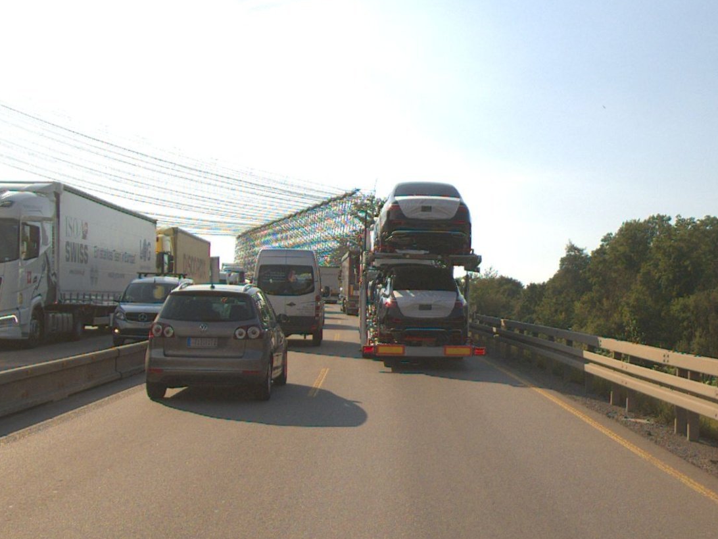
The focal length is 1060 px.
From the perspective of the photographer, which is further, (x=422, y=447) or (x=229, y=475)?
(x=422, y=447)

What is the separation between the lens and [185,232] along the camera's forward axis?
50.0 m

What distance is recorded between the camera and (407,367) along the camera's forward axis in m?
21.7

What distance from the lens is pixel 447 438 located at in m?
11.3

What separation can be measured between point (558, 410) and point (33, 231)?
15697 mm

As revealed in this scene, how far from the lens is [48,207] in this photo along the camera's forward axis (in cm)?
2720

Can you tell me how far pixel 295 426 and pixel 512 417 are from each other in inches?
113

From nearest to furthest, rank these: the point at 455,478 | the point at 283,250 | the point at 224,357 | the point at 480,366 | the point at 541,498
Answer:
the point at 541,498, the point at 455,478, the point at 224,357, the point at 480,366, the point at 283,250

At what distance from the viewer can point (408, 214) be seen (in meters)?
21.0

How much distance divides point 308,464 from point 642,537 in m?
3.61

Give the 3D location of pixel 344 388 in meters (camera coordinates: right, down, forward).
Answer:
(-0.23, 1.81, 16.96)

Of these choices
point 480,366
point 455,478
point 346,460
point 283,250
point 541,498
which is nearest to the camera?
point 541,498

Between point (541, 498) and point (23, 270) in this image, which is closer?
point (541, 498)

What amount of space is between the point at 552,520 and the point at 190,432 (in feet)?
17.8

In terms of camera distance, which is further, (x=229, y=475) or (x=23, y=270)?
(x=23, y=270)

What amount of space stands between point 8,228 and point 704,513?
22.3 metres

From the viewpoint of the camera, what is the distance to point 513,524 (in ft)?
23.3

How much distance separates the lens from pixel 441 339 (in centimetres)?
2249

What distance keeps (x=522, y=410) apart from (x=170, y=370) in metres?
4.77

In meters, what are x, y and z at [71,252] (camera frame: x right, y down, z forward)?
(-7.71, -0.43, 29.08)

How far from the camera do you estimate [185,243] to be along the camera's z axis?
4982 centimetres

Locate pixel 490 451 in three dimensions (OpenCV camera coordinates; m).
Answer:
(1.30, 1.72, 10.48)

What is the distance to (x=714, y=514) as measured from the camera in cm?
739
